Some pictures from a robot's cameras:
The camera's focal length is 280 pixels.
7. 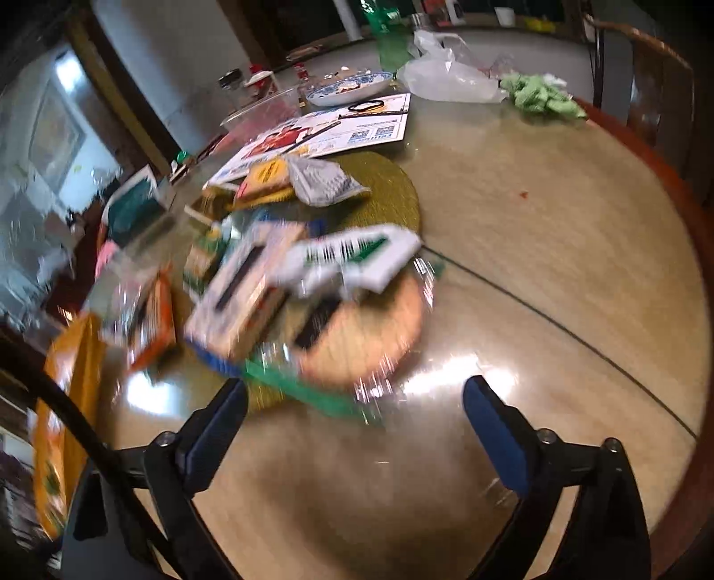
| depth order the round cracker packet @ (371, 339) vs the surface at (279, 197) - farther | the surface at (279, 197) |
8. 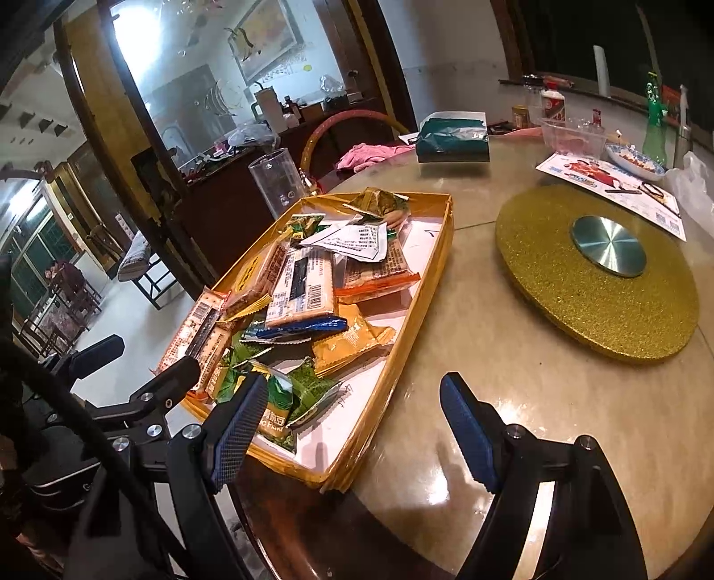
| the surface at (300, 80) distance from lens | 1.09 metres |
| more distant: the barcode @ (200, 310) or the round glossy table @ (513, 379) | the barcode |
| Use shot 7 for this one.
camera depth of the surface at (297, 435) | 0.15 metres |
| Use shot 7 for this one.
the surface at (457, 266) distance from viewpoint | 0.18 metres |
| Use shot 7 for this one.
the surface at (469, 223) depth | 0.19 metres |
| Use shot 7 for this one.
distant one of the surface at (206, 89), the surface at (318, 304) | the surface at (206, 89) |
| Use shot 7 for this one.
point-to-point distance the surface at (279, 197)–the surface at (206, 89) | 1.68 metres |
